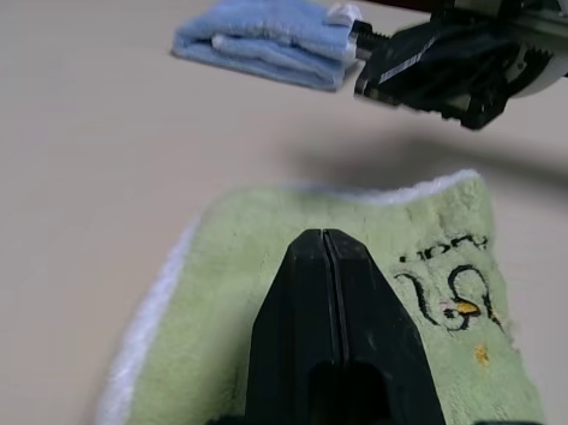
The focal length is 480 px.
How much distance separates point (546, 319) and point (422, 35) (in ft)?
0.499

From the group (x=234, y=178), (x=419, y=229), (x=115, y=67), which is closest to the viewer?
(x=419, y=229)

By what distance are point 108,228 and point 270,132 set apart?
0.148 metres

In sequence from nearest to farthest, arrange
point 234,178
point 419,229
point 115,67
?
1. point 419,229
2. point 234,178
3. point 115,67

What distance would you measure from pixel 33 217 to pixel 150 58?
0.242 m

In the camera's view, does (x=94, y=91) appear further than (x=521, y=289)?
Yes

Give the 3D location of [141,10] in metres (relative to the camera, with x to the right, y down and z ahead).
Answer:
(-0.171, -0.242, 0.554)

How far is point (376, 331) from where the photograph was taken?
0.083 m

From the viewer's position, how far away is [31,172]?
0.931 ft

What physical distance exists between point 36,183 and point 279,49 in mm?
236

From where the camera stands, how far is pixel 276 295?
0.095 meters

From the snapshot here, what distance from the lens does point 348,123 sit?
37.8 centimetres

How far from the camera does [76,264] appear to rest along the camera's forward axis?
22.9 centimetres

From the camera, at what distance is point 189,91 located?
15.47 inches

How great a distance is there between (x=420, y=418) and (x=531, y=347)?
0.181 meters

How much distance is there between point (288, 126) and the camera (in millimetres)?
362

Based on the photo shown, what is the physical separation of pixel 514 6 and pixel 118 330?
21.7 centimetres

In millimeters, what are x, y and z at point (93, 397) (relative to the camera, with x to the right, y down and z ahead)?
(-72, 70, 177)

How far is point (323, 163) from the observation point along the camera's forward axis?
12.76 inches

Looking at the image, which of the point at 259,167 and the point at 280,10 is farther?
the point at 280,10

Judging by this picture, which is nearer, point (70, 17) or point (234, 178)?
point (234, 178)

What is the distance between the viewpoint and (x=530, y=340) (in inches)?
8.81

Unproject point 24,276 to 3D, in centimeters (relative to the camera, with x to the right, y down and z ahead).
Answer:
(-12.1, 3.0, 22.0)
